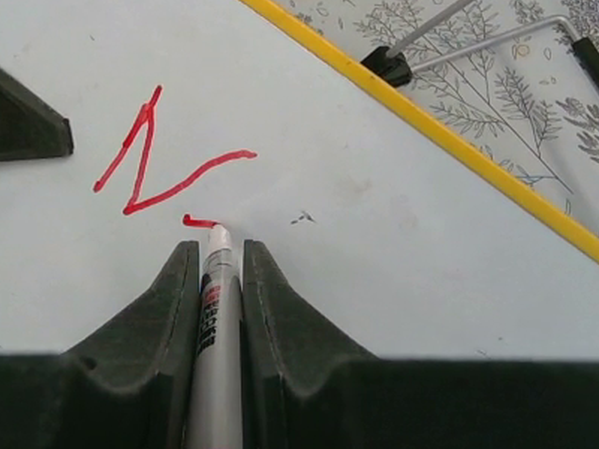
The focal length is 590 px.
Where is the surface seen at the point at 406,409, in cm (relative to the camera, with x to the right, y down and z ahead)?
(0.6, 1.0, 3.4)

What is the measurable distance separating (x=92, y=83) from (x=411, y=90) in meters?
0.23

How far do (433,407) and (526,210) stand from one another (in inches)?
6.55

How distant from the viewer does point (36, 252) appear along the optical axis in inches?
8.52

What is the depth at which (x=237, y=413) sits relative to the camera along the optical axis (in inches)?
3.52

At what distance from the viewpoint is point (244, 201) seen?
20.0 cm

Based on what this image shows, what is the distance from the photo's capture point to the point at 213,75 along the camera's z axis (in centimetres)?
18.9

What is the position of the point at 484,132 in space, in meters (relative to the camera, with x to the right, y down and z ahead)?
(0.109, -0.055, 0.361)

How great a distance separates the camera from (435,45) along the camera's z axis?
37.8 cm

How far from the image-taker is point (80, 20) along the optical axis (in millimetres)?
189

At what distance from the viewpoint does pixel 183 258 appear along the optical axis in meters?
0.13

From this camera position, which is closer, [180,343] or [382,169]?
[180,343]

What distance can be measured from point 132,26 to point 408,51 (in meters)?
0.23

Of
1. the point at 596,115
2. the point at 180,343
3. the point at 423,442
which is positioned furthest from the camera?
the point at 596,115

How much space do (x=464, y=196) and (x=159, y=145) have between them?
0.332 ft

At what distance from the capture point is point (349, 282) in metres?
0.20

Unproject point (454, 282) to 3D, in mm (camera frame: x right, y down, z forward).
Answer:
(49, 18, 198)

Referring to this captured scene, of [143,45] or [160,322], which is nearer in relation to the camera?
[160,322]

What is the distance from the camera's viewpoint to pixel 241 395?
0.09 m

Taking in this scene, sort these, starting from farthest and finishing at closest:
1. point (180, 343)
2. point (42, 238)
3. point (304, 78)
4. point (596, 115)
point (596, 115), point (42, 238), point (304, 78), point (180, 343)

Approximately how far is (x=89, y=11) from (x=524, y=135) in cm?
26.6

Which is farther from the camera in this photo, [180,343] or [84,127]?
[84,127]
